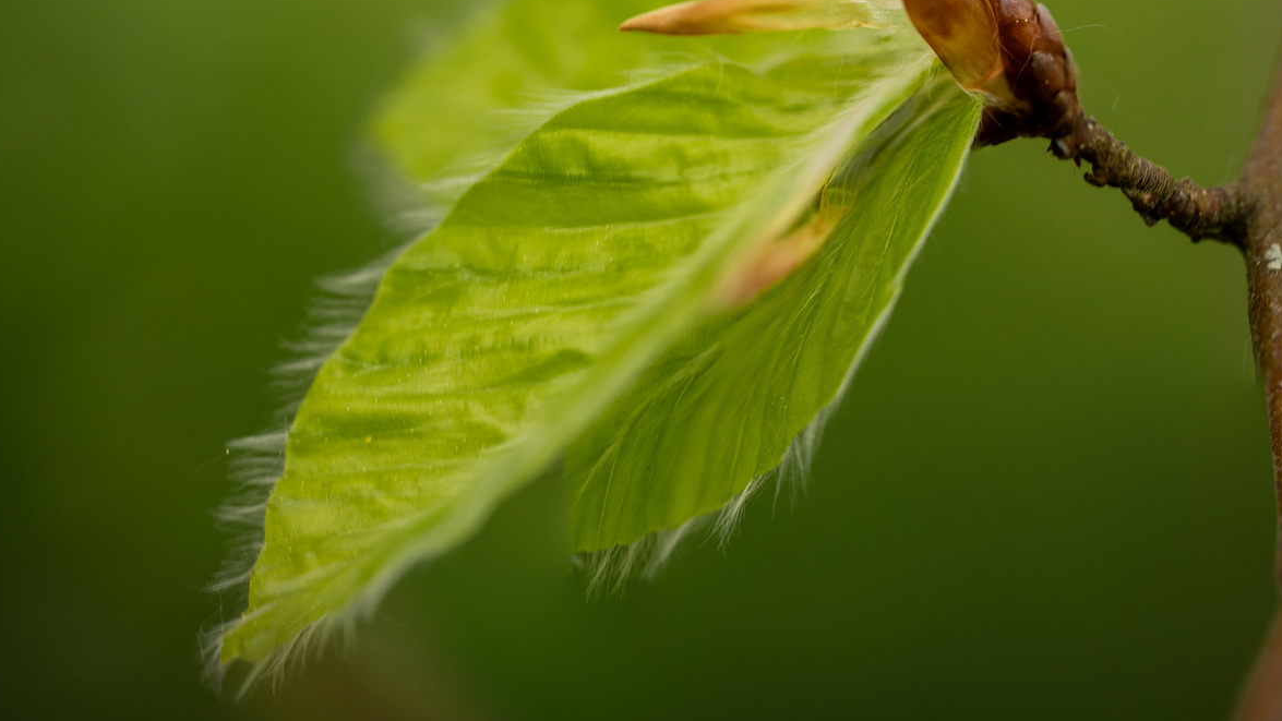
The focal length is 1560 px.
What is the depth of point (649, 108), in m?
0.063
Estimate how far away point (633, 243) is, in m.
0.060
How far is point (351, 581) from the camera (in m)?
0.056
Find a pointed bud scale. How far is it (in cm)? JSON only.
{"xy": [774, 10], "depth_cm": 6.3}
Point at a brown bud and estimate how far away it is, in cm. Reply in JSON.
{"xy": [1018, 40], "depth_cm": 6.2}
